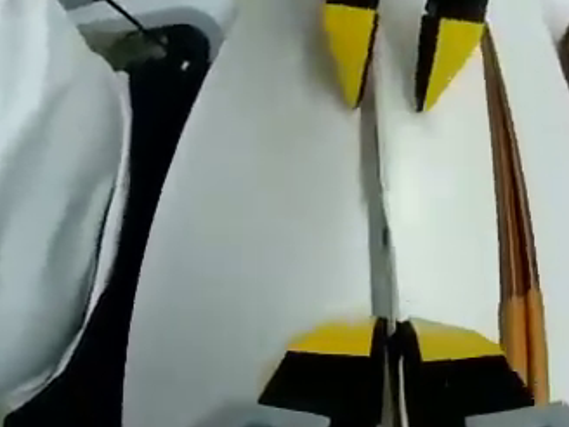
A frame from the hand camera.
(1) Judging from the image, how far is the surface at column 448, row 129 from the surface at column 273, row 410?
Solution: 5.9 inches.
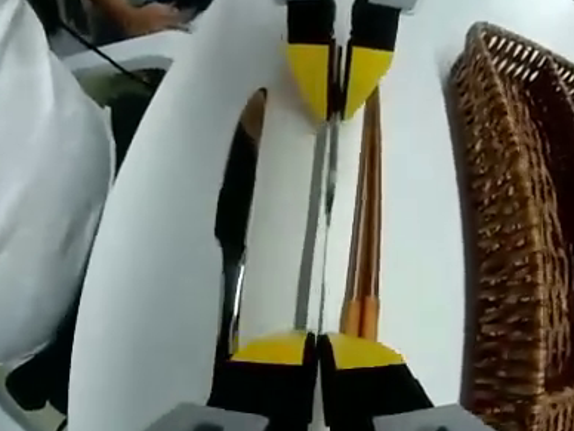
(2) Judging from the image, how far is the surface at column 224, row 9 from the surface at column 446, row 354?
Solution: 12.7 inches.
